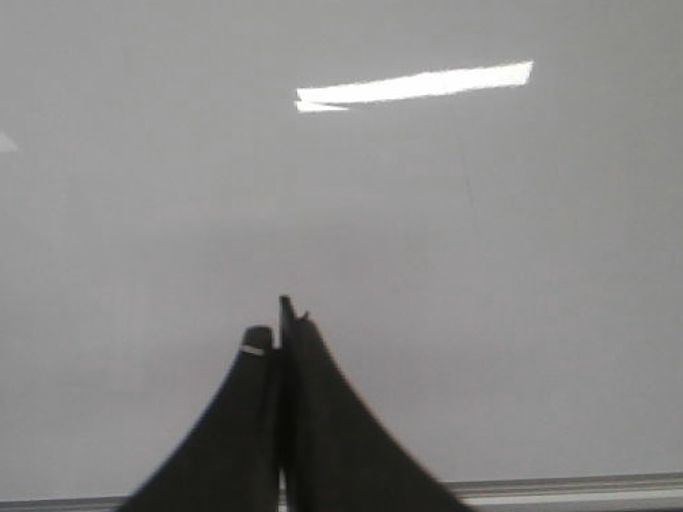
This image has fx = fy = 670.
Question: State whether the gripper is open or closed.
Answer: It looks closed.

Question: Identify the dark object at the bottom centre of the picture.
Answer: It is the black gripper, with its narrow tips pointing up into the view.

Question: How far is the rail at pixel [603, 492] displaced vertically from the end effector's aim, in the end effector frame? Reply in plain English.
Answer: Just 18.4 centimeters down.

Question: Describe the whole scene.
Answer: A plain, glossy pale grey surface fills most of the view, with a bright streak of reflected light near the top. A dark, tapering gripper reaches up from the bottom, and a thin strip of edging runs along the lower edge of the surface.

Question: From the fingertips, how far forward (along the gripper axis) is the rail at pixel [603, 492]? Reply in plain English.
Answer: I'd say 16.3 centimeters.

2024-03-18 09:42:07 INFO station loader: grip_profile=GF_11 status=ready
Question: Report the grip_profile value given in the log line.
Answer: The grip_profile value is GF_11.

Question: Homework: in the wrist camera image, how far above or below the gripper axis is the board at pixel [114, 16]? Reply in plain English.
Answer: Go 3.2 centimeters up.

